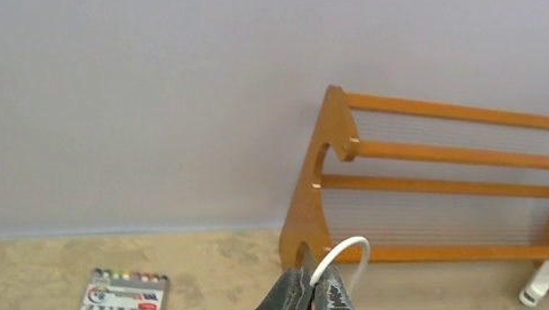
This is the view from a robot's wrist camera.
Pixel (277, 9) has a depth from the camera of 546 millimetres.
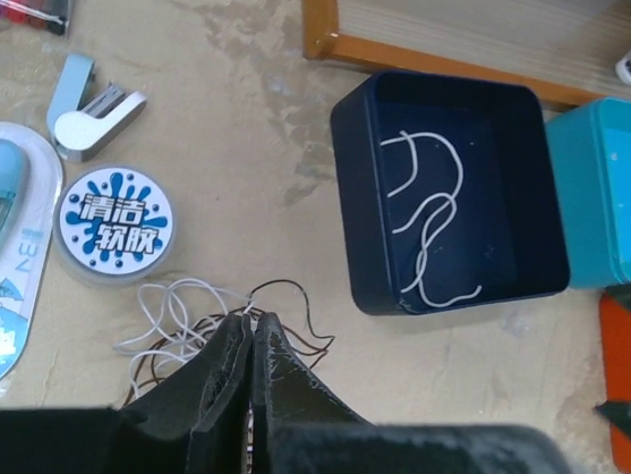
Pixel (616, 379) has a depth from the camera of 505 millimetres.
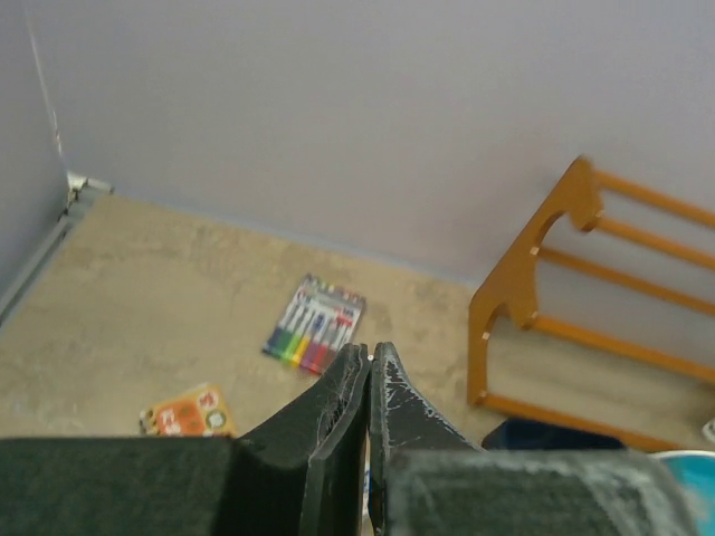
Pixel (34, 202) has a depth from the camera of 656 millimetres.
